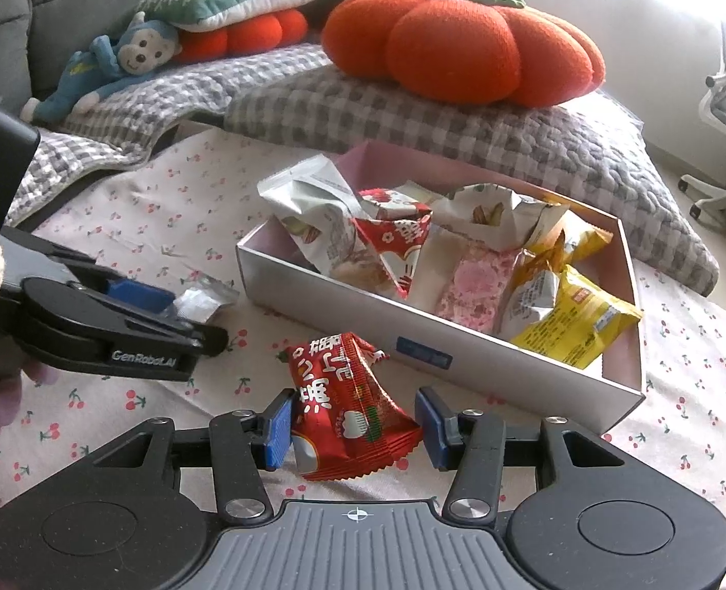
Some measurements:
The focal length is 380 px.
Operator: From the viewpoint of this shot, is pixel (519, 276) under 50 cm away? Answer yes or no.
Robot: yes
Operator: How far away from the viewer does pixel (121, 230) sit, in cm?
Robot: 31.2 cm
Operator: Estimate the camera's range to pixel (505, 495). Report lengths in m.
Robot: 0.166 m
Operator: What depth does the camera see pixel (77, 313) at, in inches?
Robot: 4.3 in
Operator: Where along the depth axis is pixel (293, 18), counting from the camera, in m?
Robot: 0.642 m
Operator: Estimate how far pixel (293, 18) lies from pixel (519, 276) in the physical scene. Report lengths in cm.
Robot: 74.5 cm
